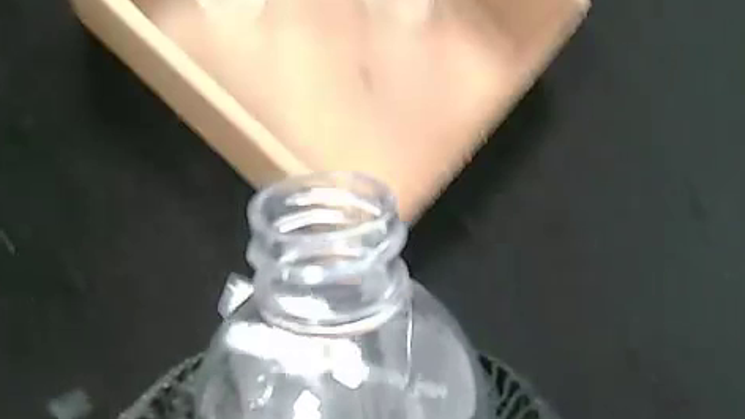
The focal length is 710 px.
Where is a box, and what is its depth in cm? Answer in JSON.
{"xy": [286, 105], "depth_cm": 32.1}
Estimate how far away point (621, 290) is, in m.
0.349
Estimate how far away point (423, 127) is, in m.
0.337
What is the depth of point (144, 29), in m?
0.262
